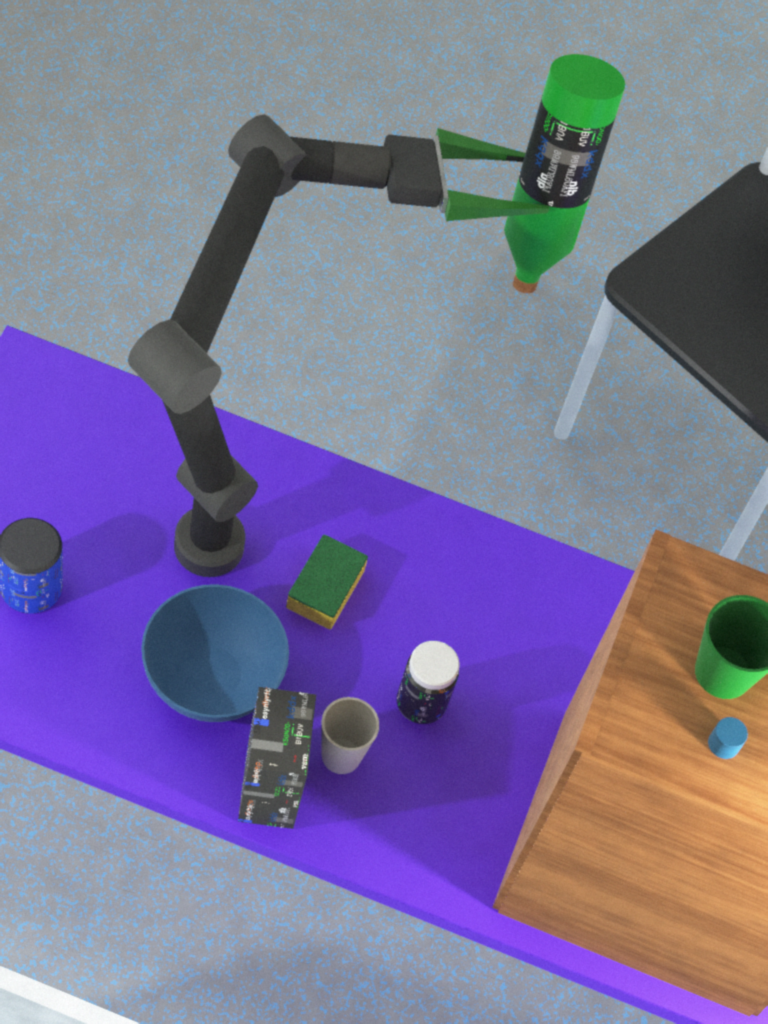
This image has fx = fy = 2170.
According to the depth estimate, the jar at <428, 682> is 2.49m from the camera.
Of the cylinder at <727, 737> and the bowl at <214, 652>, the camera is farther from the bowl.
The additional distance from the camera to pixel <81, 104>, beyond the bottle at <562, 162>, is 1.63m.
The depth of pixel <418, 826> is 2.52m.
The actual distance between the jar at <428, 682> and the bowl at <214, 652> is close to 0.27m.
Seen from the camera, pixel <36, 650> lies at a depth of 2.56m.
